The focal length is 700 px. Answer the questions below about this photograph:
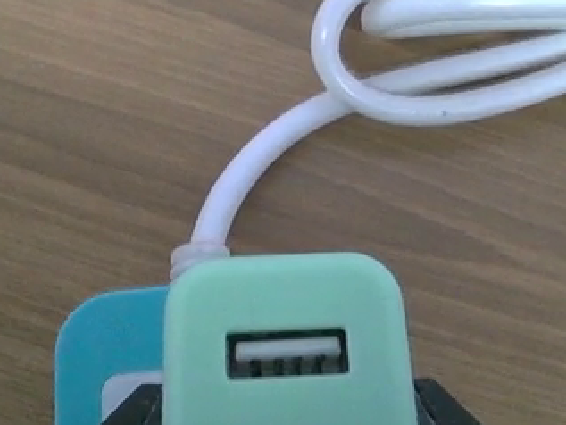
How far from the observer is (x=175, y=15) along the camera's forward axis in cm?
17.6

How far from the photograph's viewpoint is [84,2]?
176 mm

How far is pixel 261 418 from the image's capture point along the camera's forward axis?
73mm

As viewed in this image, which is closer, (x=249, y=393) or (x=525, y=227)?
(x=249, y=393)

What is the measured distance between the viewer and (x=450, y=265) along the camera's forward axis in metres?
0.157

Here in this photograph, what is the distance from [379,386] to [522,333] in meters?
0.089

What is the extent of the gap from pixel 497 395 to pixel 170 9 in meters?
0.119

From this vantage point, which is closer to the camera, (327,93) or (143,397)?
(143,397)

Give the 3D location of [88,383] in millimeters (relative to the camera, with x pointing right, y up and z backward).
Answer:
(-28, -24, -101)

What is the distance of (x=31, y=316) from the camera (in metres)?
0.146

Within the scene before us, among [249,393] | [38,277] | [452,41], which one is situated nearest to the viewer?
[249,393]

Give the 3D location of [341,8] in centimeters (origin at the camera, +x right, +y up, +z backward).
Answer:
(1.3, 4.5, -15.1)

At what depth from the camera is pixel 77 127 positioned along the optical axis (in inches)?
6.40

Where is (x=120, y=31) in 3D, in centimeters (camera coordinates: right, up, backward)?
(-4.1, 4.5, -17.3)

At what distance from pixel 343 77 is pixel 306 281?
8.5cm

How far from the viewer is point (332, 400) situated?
0.074 m

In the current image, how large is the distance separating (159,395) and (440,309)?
0.268 ft

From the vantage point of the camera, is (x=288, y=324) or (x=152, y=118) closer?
(x=288, y=324)

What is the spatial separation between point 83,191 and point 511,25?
10.4 centimetres

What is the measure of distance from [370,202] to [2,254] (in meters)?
0.082

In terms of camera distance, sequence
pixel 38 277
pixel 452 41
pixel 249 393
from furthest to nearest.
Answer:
pixel 452 41, pixel 38 277, pixel 249 393

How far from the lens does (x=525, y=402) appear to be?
14.7 centimetres

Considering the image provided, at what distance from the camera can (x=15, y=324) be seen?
0.145 m
